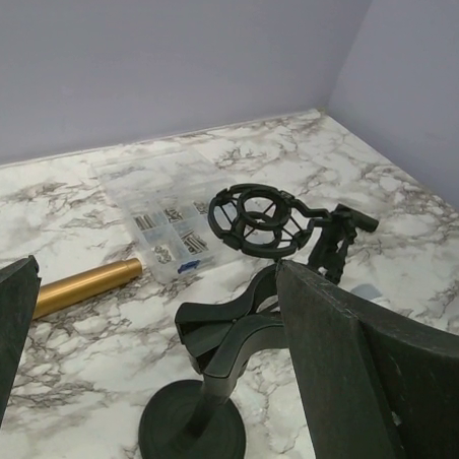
Estimate the camera's range to the gold microphone.
about 47.2 centimetres
The gold microphone, left or right of the fingertips, and how much?
left 12.7 centimetres
